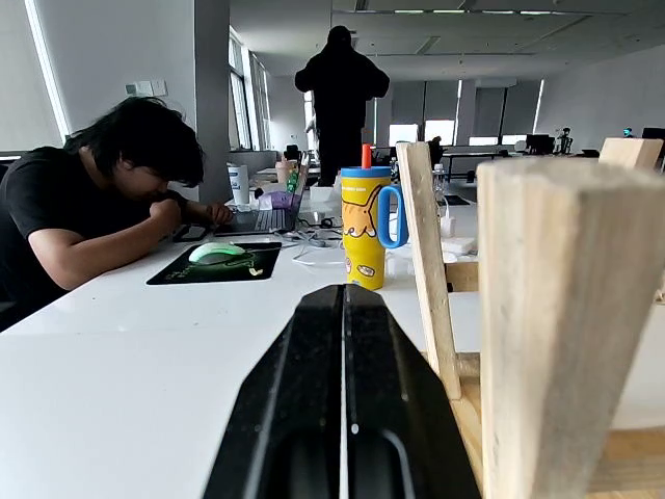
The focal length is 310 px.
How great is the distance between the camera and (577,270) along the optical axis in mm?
73

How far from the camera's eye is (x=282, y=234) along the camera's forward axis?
92.2cm

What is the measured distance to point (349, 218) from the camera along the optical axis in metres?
0.534

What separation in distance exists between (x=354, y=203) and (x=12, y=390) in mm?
489

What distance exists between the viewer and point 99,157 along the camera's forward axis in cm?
78.9

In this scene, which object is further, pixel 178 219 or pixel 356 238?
pixel 178 219

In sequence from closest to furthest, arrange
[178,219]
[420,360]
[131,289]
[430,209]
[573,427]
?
[420,360]
[573,427]
[430,209]
[131,289]
[178,219]

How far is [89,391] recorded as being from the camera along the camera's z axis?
34.0cm

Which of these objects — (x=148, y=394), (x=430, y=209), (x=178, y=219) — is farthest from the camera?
(x=178, y=219)

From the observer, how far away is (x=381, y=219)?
51.5 cm

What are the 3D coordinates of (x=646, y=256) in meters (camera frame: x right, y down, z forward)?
(0.069, -0.004, 0.071)

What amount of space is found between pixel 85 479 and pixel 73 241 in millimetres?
599

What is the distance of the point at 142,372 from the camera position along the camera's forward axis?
0.367 m

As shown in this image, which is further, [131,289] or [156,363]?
[131,289]

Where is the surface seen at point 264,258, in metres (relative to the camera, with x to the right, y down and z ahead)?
(-0.179, -0.032, 0.751)

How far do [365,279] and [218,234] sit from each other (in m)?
0.569

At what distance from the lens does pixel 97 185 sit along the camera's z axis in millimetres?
817

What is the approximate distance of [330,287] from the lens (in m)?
0.099

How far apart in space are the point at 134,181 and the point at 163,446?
782 millimetres

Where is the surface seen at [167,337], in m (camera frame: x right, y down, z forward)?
(-0.238, 0.091, 0.437)

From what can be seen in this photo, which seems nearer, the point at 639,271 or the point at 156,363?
the point at 639,271

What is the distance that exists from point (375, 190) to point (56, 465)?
19.01 inches

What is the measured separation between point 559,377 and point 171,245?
36.91 inches
